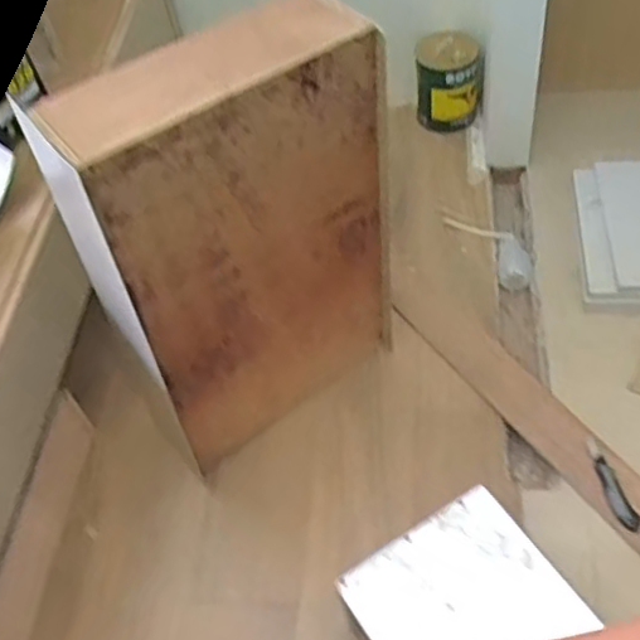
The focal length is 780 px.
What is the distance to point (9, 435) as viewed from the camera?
1472 mm

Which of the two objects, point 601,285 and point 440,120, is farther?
point 440,120

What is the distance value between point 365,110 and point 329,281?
0.34 m

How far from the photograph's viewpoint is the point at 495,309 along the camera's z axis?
171.0 cm

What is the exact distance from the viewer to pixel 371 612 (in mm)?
1135

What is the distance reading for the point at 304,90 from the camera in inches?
44.57

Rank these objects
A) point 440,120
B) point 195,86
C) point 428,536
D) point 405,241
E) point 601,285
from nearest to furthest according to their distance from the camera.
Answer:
point 195,86 → point 428,536 → point 601,285 → point 405,241 → point 440,120

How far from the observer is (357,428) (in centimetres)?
151.0

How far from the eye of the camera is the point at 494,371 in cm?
159.5

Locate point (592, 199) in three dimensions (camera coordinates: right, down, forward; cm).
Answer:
(64.8, -28.6, 184.3)

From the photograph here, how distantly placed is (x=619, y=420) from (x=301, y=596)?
676 mm

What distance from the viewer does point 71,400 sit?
1544mm

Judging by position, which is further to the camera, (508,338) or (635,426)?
(508,338)

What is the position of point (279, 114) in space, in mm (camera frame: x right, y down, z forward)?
(-58, -295, 1140)

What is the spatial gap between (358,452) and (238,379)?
0.27m

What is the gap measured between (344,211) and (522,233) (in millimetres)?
673

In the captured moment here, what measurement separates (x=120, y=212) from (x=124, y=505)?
74.2 cm

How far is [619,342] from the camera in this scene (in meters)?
1.65

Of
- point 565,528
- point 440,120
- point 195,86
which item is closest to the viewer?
point 195,86

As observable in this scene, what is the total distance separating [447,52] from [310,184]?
96.7 centimetres

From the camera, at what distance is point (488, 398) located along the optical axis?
1548 mm

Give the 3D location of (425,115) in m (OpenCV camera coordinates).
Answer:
(0.285, -0.552, 2.124)
